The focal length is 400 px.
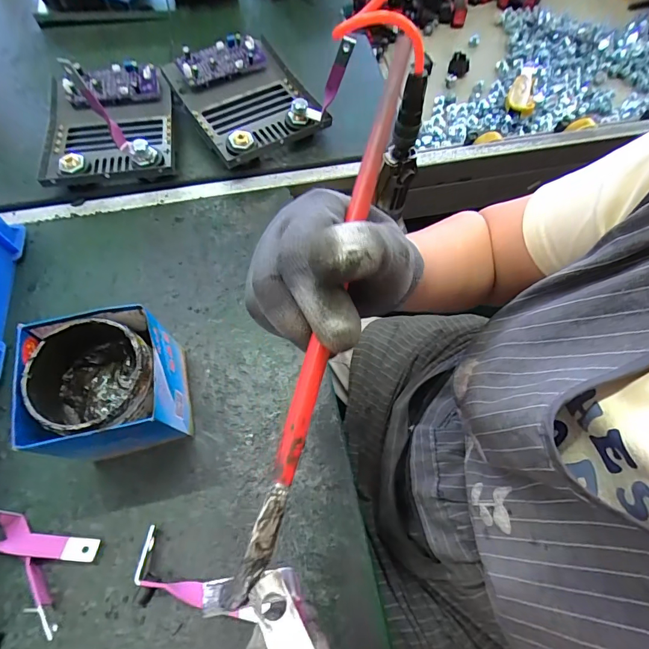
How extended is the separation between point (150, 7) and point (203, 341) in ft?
1.875

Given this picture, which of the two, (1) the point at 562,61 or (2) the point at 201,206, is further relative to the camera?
(1) the point at 562,61

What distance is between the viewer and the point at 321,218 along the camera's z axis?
0.171m

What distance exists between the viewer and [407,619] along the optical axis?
41.4 cm

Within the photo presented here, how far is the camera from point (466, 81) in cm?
70.2

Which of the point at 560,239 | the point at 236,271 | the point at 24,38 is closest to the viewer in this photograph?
the point at 560,239

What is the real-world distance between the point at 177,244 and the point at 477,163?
0.405 metres

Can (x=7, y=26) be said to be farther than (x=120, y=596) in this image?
Yes

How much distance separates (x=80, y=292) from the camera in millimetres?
426

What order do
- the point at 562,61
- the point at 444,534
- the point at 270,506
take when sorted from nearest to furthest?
the point at 270,506, the point at 444,534, the point at 562,61

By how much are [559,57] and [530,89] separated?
0.150 meters

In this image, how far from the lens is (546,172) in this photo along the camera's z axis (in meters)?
0.574

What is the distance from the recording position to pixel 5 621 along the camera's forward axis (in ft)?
0.992

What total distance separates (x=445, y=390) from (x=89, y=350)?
1.113 feet

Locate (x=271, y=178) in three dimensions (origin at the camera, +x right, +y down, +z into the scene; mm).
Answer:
(-67, -183, 496)

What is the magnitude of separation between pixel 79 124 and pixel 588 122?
69.6 cm

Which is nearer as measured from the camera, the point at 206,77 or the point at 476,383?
the point at 476,383

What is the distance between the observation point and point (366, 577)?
32.0 centimetres

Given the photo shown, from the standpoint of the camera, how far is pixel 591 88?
693 millimetres

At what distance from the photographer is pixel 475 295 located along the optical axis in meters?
0.354

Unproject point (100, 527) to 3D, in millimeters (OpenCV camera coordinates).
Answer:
(-187, 169, 330)

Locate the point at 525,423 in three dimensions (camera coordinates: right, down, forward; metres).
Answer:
(0.110, 0.054, 0.216)

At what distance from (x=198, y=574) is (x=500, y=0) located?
110.4 cm
